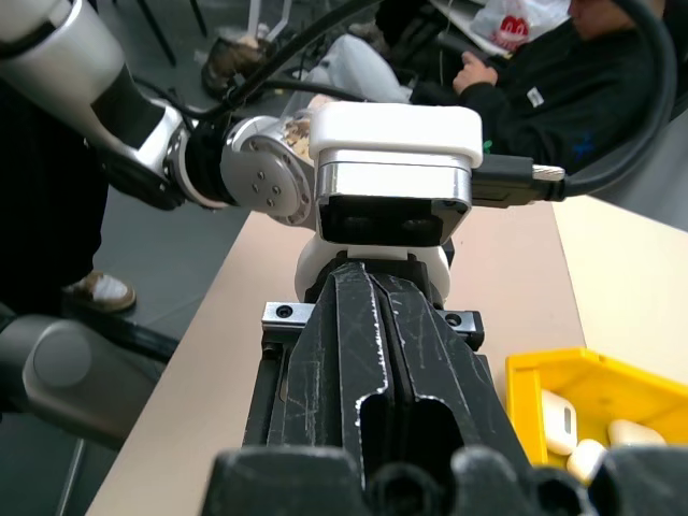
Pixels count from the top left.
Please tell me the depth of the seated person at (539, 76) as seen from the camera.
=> roughly 94.6 centimeters
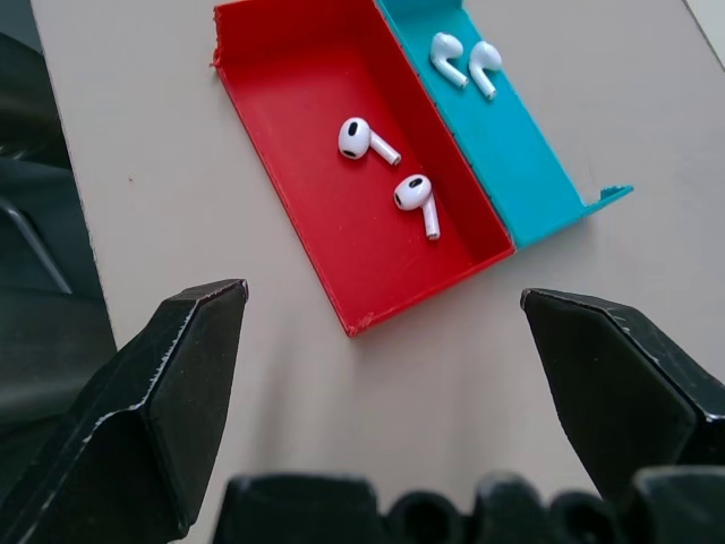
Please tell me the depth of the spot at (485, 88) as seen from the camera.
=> roughly 23.6 centimeters
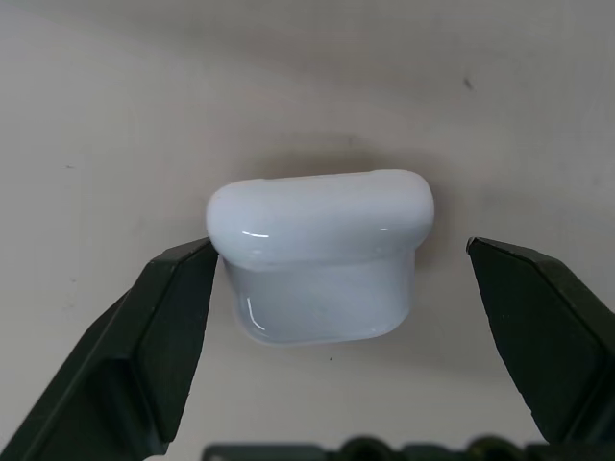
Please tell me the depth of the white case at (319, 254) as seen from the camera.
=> roughly 8.3 centimeters
